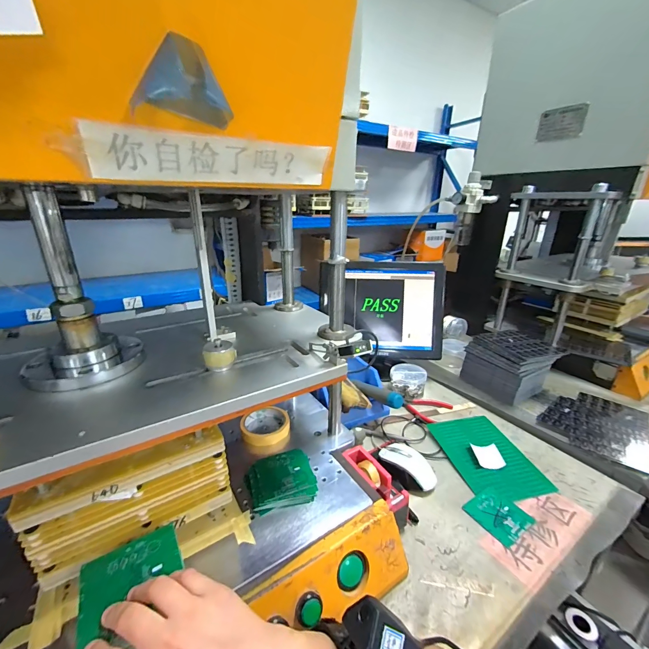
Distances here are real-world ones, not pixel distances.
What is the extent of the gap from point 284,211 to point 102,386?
408 mm

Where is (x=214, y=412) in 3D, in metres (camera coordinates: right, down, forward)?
(-0.119, 0.095, 0.341)

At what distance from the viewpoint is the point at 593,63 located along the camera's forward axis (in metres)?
0.790

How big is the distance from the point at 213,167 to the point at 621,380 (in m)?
1.141

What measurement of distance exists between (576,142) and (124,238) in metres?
1.722

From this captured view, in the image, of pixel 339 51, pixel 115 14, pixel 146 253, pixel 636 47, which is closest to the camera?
pixel 115 14

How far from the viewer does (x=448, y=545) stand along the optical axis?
485mm

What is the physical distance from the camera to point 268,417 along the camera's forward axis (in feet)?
2.098

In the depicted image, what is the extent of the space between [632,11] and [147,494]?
1327mm

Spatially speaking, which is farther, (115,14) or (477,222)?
(477,222)

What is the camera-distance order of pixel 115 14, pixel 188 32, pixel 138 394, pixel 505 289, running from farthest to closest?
pixel 505 289
pixel 138 394
pixel 188 32
pixel 115 14

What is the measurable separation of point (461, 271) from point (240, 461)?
104.7cm

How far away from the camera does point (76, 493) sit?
31.3cm

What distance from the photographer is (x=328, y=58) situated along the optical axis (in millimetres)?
291

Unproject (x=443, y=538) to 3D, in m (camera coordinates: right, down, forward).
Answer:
(0.188, 0.338, 0.496)

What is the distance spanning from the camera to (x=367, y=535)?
1.392 ft

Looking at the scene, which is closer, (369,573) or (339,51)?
(339,51)

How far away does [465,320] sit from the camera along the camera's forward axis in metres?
1.183

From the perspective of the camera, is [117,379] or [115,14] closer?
[115,14]

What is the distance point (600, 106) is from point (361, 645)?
1.173 m

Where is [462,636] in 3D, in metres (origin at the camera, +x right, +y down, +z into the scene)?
(0.167, 0.378, 0.382)

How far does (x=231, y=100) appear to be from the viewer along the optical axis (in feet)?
0.888

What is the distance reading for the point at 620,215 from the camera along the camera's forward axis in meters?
1.082
